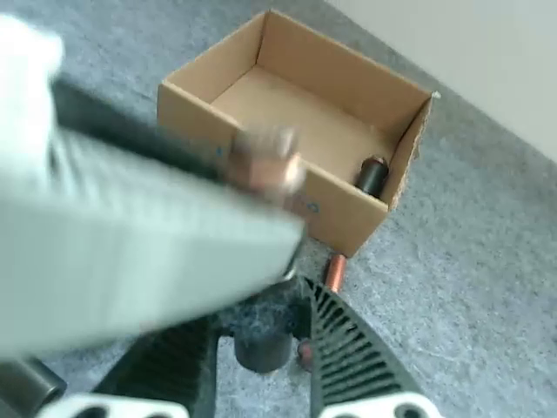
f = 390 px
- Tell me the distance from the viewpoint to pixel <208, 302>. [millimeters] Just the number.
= 77
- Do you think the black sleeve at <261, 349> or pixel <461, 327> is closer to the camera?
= black sleeve at <261, 349>
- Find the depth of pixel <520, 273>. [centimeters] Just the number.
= 29.4
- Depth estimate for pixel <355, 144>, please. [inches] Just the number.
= 13.1
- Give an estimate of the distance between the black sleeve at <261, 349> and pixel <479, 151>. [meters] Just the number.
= 0.349
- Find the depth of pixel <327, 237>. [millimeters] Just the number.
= 253
